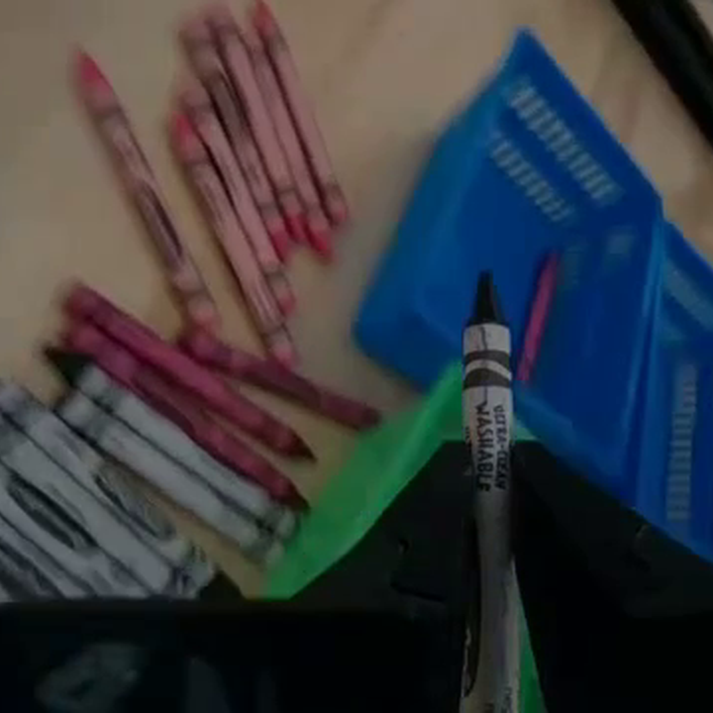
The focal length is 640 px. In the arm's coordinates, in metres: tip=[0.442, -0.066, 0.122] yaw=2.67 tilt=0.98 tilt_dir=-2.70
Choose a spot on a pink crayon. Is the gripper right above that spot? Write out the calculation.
Pink crayon: at (317, 151)
Going straight down, the gripper lands at: (205, 532)
Gap right in the image ≈ 0.020 m
Gap up in the image ≈ 0.143 m
Image right, in the arm's axes = (cos(yaw), sin(yaw)) = (cos(2.67), sin(2.67)) = (-0.891, 0.454)
Image up, in the arm's axes = (-sin(yaw), cos(yaw)) = (-0.454, -0.891)
Move = gap right × image right + gap up × image up = 0.020 × (-0.891, 0.454) + 0.143 × (-0.454, -0.891) = (-0.083, -0.118) m
Goal = tip + move = (0.442, -0.066) + (-0.083, -0.118) = (0.359, -0.184) m
Distance to move = √((-0.083)² + (-0.118)²) = 0.144 m
Lined up (within 0.02 m)? 0.144 ≥ 0.02, so no
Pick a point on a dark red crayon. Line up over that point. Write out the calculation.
Dark red crayon: at (88, 307)
Going straight down, the gripper lands at: (205, 532)
Gap right in the image ≈ -0.044 m
Gap up in the image ≈ 0.058 m
Image right, in the arm's axes = (cos(yaw), sin(yaw)) = (cos(2.67), sin(2.67)) = (-0.891, 0.454)
Image up, in the arm's axes = (-sin(yaw), cos(yaw)) = (-0.454, -0.891)
Move = gap right × image right + gap up × image up = -0.044 × (-0.891, 0.454) + 0.058 × (-0.454, -0.891) = (0.013, -0.072) m
Goal = tip + move = (0.442, -0.066) + (0.013, -0.072) = (0.455, -0.138) m
Distance to move = √(0.013² + (-0.072)²) = 0.073 m
Lined up already (within 0.02 m)? 0.073 ≥ 0.02, so no
